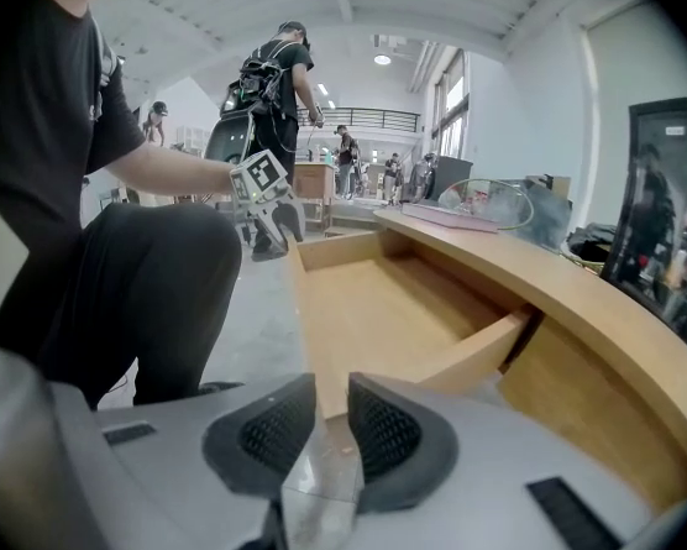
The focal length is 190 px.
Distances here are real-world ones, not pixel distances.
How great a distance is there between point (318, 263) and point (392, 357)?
28.7cm

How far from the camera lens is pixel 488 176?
6.763ft

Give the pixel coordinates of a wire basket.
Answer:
(486,203)

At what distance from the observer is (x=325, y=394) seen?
96mm

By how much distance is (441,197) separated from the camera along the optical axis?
1.928 m

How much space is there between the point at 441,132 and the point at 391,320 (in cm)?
645.5

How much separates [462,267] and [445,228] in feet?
0.283

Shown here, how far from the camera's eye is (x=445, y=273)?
366mm

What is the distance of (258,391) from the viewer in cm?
7.2

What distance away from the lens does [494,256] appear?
0.194 metres

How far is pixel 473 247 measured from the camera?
0.219 m

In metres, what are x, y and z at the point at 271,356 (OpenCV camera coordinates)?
(-0.242, 0.276, 0.566)

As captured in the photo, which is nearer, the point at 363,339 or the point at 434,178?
the point at 363,339

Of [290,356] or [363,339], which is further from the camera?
[290,356]

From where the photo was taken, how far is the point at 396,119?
5247mm

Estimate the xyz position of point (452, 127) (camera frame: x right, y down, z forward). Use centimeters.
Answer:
(276.1, -365.8, 358.3)

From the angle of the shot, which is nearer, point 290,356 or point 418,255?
point 418,255

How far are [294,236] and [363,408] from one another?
0.386 meters
